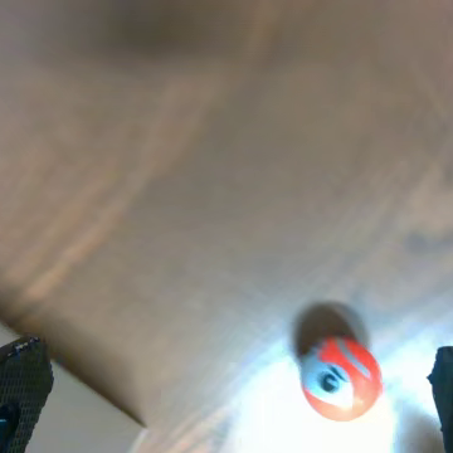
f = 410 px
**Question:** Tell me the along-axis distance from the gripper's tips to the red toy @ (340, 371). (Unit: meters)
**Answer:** The red toy @ (340, 371): 0.137 meters.

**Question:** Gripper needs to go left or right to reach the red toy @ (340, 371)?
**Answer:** My answer: right.

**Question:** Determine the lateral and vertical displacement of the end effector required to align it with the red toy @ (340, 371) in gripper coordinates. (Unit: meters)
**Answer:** Shift 0.068 meters right and 0.133 meters down.

